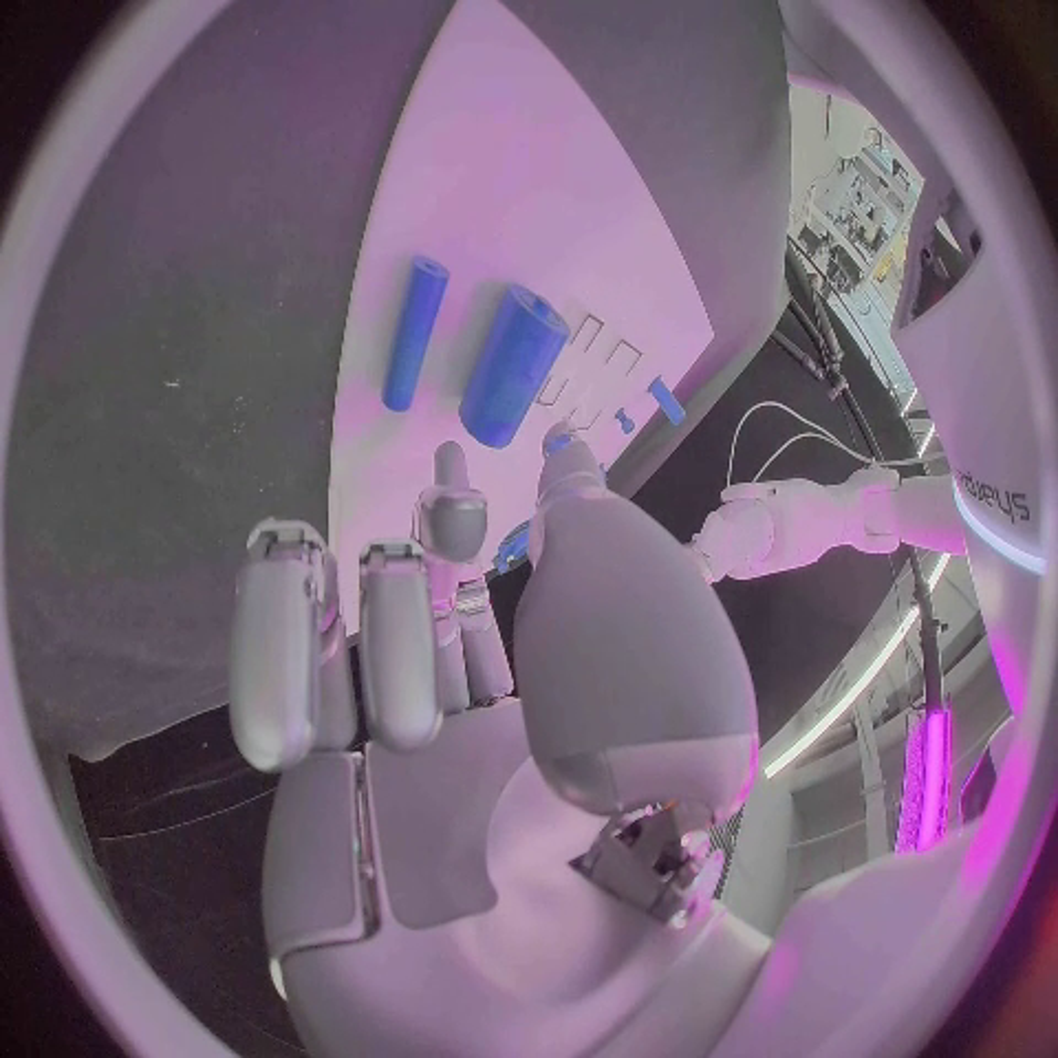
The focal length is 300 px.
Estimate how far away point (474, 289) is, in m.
0.11
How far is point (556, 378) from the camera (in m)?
0.17
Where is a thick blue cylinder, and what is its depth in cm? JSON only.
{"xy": [510, 364], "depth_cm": 12.3}
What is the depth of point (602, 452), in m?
0.35
